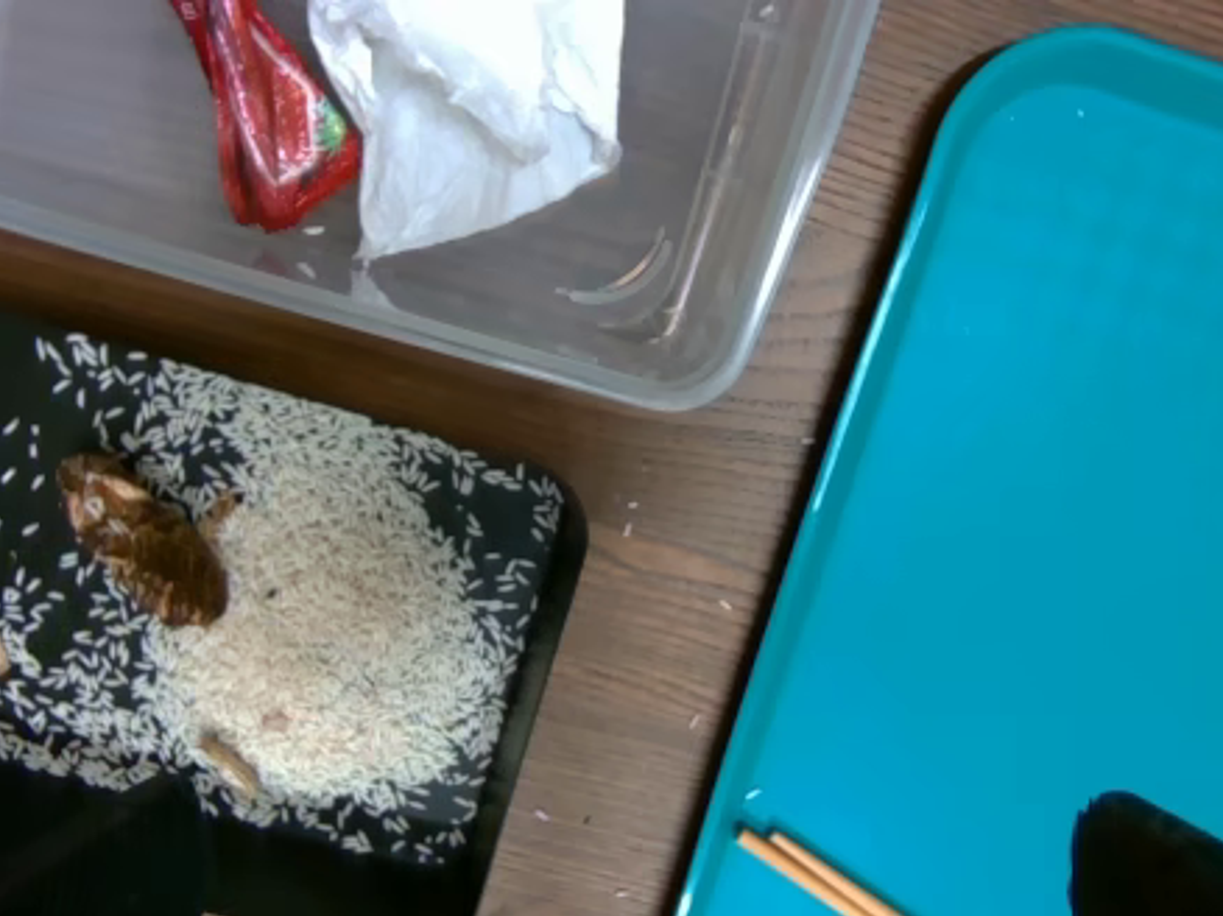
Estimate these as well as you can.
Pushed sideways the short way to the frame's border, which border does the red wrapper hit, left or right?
left

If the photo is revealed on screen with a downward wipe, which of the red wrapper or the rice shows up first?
the red wrapper

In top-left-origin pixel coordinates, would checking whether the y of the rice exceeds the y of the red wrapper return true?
yes

